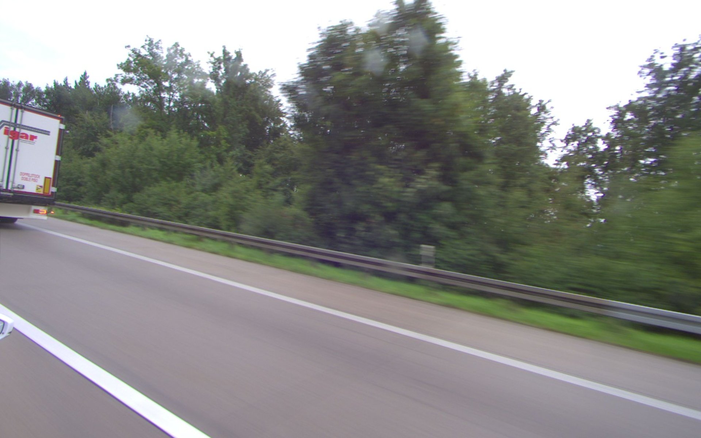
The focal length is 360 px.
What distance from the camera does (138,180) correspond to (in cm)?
3311

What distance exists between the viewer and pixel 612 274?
32.5 ft

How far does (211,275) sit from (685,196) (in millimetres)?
13319

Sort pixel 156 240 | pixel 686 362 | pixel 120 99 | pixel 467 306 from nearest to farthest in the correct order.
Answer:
pixel 686 362 < pixel 467 306 < pixel 120 99 < pixel 156 240

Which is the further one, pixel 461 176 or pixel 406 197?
pixel 461 176

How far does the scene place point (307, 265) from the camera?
11123 mm

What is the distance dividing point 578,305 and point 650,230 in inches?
227

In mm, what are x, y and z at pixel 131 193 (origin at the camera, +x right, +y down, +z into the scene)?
(-16263, -2478, 26580)

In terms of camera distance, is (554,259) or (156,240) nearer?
(554,259)

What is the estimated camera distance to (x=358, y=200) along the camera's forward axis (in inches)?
542

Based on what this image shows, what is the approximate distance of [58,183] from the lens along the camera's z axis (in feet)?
39.7

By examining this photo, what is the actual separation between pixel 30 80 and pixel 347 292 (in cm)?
1166

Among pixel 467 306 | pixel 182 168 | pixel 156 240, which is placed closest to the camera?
pixel 467 306

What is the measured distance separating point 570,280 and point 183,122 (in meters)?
41.5

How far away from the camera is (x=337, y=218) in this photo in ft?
47.9

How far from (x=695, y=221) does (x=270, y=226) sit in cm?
1496

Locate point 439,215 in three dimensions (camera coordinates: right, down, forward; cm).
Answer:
(307, -44, 1272)

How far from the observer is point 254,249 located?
14.3 m

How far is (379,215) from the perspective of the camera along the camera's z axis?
13446 mm

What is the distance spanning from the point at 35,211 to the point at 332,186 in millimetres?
9913

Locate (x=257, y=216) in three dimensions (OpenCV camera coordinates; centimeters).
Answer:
(-437, -56, 1664)

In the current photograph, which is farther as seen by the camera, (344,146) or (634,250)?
(344,146)

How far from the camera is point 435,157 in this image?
14.6 m
